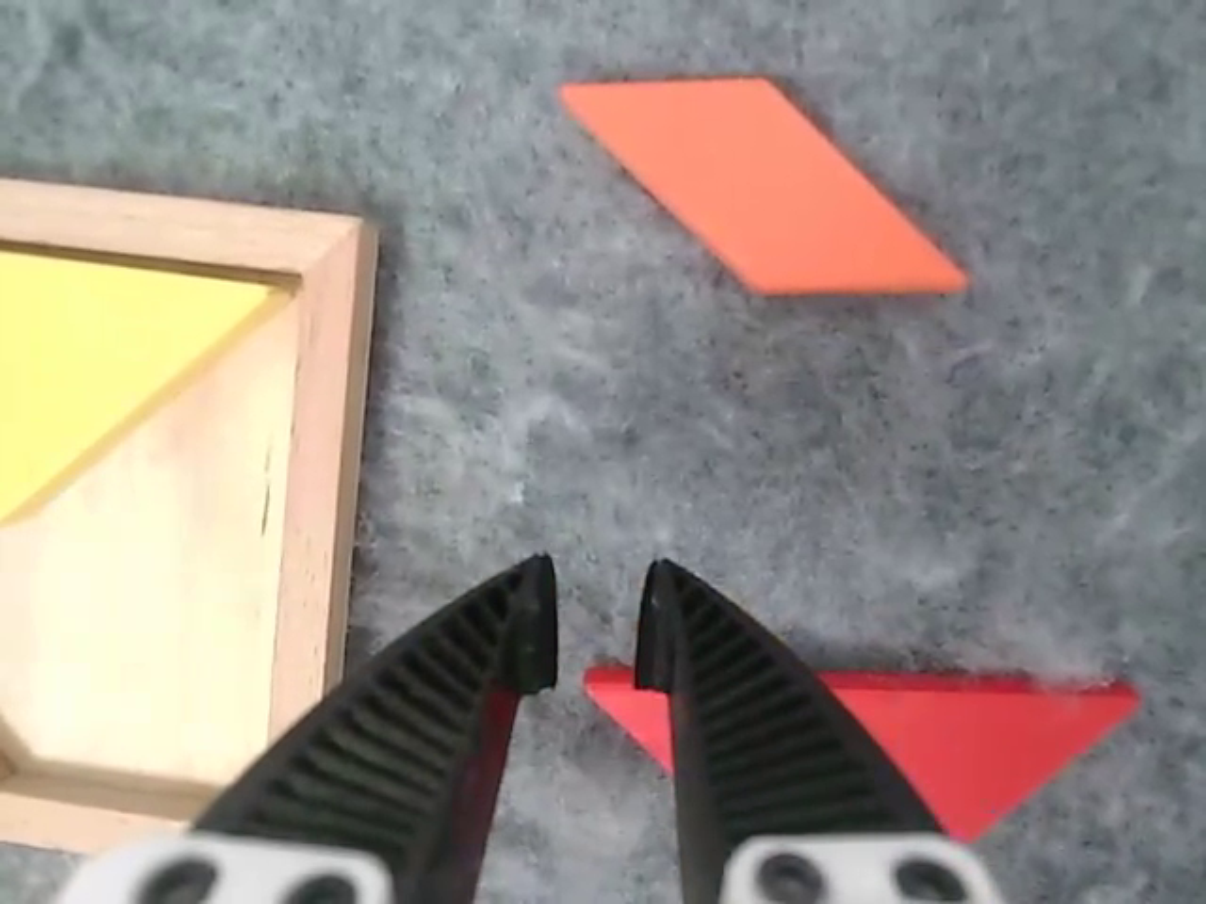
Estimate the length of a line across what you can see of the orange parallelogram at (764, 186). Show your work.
Real size: about 2.6 cm
Opposite edges: (707, 245), (819, 130)
Size in the image = sqrt((819 - 707)^2 + (245 - 130)^2) = 161 px
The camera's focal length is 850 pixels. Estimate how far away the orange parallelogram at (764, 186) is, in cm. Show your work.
Depth = focal length * real size / size in the image = 850 * 2.6 / 161 = 13.7 cm
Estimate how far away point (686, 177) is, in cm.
14.3
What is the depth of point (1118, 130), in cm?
14.5
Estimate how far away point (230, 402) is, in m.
0.158
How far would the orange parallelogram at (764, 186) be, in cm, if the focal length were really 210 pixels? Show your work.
Depth = focal length * real size / size in the image = 210 * 2.6 / 161 = 3.4 cm
